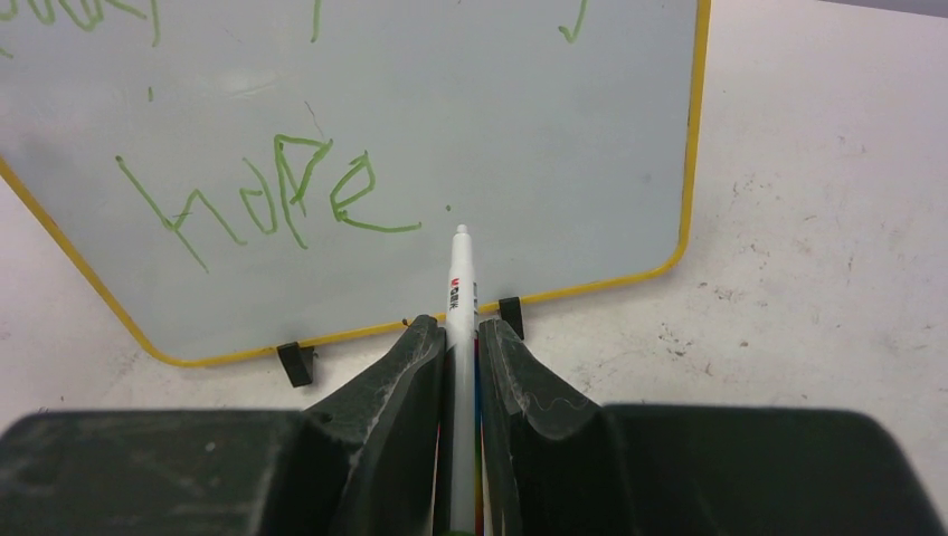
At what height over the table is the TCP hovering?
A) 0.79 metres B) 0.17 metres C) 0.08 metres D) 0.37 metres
B)
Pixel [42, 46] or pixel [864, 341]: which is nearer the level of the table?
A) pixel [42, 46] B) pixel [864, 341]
B)
